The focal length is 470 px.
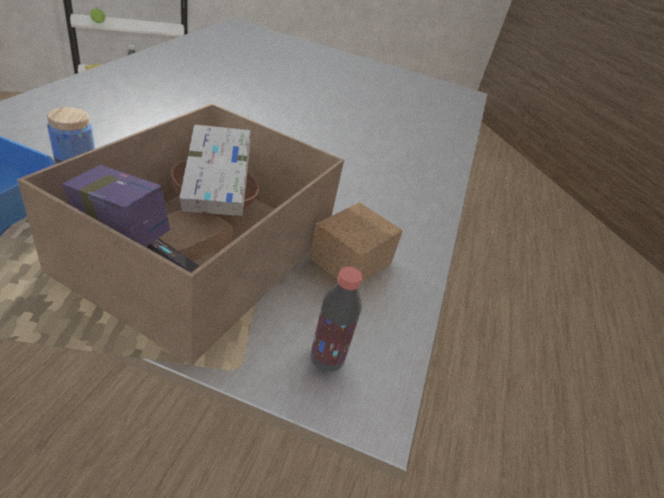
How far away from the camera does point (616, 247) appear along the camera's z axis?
2.581 m

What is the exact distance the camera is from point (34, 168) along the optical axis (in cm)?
90.5

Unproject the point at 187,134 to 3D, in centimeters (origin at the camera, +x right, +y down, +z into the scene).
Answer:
(-27.5, -21.9, 90.2)

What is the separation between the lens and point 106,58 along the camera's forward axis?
273.4cm

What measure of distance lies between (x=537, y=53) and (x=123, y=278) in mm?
3272

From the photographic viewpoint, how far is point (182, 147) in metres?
0.904

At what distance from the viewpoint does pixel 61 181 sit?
69.7 cm

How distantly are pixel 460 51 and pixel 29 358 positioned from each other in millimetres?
3251

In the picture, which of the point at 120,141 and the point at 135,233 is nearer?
the point at 135,233

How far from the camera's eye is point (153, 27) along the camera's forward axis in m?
2.424

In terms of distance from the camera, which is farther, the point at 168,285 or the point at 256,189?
the point at 256,189

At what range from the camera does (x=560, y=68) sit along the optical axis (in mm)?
2969

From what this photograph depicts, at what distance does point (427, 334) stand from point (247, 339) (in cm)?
29.9

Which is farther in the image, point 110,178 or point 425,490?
point 425,490

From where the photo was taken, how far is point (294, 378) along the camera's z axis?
678mm

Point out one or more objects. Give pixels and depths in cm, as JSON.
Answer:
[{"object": "box", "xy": [354, 241], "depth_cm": 81.6}]

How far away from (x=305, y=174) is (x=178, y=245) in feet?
0.896

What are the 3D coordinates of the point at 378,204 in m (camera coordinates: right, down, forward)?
(0.105, -0.101, 1.079)
